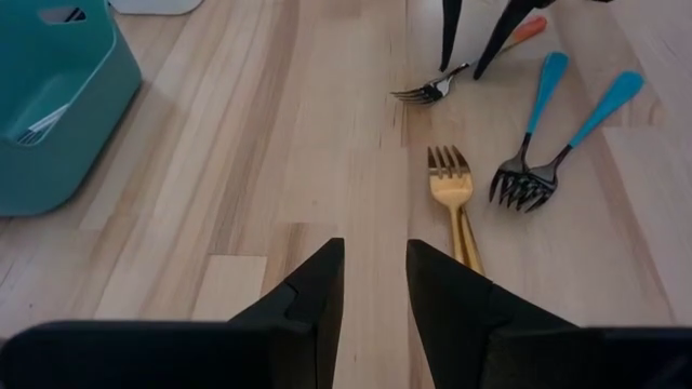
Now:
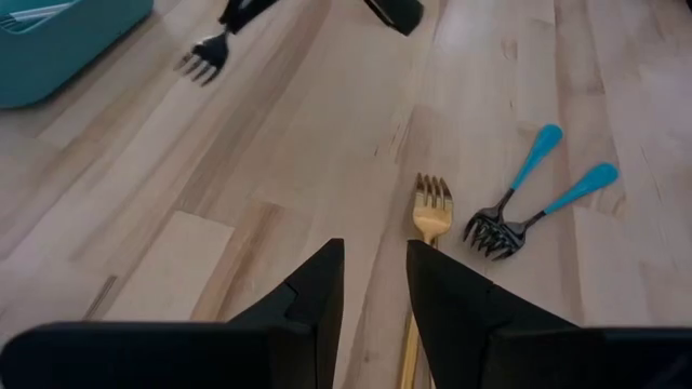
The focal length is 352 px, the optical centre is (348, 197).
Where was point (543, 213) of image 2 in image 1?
[569, 147]
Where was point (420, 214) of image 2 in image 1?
[438, 188]
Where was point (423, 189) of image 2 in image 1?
[435, 163]
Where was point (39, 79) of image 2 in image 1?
[65, 177]
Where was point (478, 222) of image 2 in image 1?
[502, 177]
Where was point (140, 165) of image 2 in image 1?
[169, 225]
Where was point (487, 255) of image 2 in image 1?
[518, 209]
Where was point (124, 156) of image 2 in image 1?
[154, 220]
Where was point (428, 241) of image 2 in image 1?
[455, 213]
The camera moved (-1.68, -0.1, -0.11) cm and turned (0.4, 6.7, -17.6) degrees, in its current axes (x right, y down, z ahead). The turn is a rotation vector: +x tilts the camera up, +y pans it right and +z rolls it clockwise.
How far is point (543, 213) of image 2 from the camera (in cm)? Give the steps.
In image 1: (569, 147)
Lens distortion: small
Corrected for the turn = (569, 147) rotated by (-0.4, -6.7, 17.6) degrees = (520, 211)
Disparity in x = 520 - 543 = -23 px
Pixels from centre = 520 - 348 = 172 px
Depth = (focal length * move right - pixels from centre * move ahead) / disparity = (352 * (-1.68) - 172 * (-0.11)) / (-23) = (-591.36 - (-18.92)) / (-23) = -572.44 / (-23) = 24.9 cm
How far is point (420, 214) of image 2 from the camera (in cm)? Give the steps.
In image 1: (438, 188)
Lens distortion: small
Corrected for the turn = (438, 188) rotated by (-0.4, -6.7, 17.6) degrees = (394, 211)
Disparity in x = 394 - 420 = -26 px
Pixels from centre = 394 - 348 = 46 px
Depth = (focal length * move right - pixels from centre * move ahead) / disparity = (352 * (-1.68) - 46 * (-0.11)) / (-26) = (-591.36 - (-5.06)) / (-26) = -586.3 / (-26) = 22.5 cm
